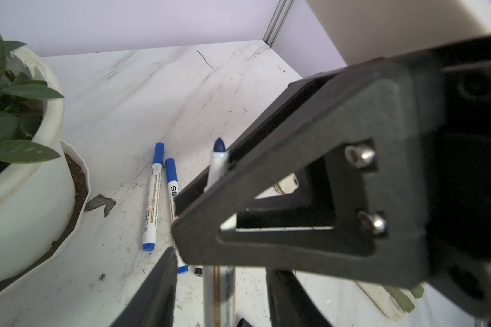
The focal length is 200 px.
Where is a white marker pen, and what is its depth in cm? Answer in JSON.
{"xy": [149, 235], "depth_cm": 22.6}
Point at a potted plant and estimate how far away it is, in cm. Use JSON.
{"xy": [7, 188], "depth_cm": 10.2}
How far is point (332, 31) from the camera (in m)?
0.089
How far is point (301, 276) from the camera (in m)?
0.268
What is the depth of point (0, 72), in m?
0.112
